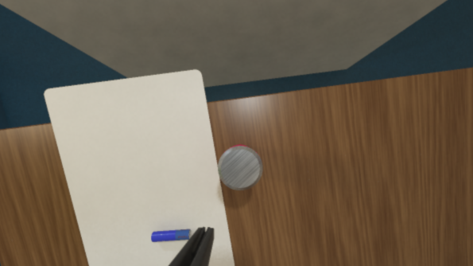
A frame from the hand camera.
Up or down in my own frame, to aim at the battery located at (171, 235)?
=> It's down.
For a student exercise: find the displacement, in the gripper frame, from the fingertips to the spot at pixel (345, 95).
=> Approximately 18.9 centimeters right, 9.6 centimeters up and 29.3 centimeters forward.
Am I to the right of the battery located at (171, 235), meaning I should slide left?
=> yes
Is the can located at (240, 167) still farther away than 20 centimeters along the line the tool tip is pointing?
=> no
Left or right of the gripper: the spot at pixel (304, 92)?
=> Right, no doubt.
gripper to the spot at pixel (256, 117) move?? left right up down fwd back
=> The spot at pixel (256, 117) is 2.7 centimeters right, 5.8 centimeters up and 27.5 centimeters forward.
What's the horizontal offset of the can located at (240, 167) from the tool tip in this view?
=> 0.8 centimeters right, approximately.
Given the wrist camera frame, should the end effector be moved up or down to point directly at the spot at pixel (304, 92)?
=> Go up.
